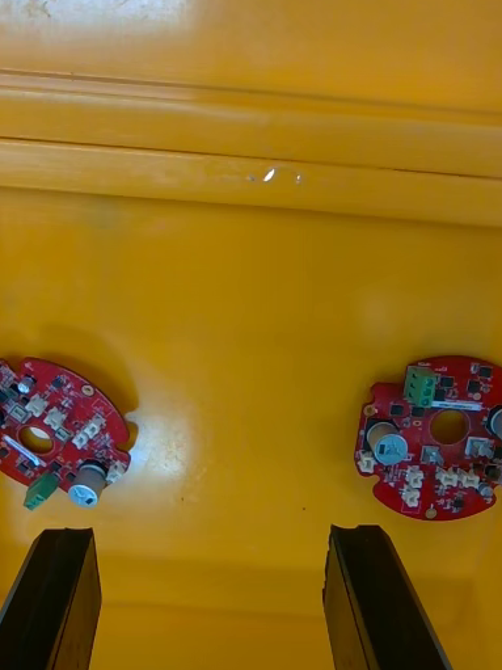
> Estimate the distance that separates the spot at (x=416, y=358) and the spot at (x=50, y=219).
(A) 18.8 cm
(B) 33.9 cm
(A)
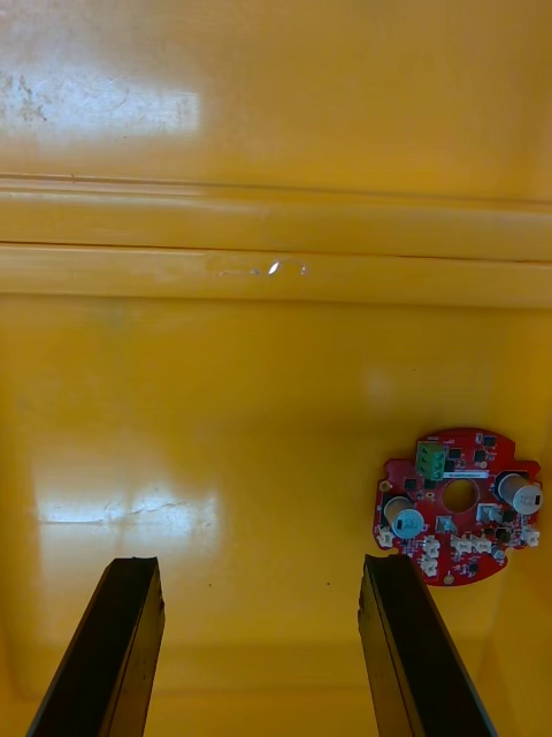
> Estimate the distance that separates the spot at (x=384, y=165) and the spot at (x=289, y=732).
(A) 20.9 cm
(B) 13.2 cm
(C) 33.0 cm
(C)
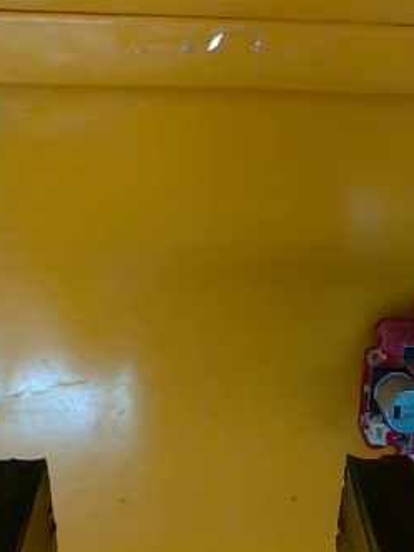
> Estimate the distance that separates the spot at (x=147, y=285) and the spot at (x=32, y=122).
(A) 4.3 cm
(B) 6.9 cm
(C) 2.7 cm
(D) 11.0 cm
(B)
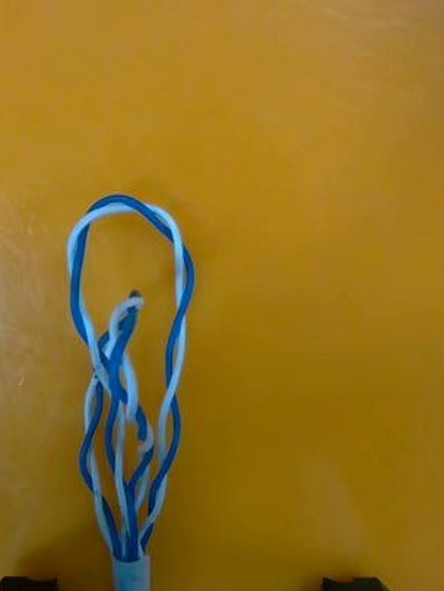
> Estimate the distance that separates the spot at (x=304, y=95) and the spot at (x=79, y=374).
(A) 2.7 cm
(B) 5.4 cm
(B)
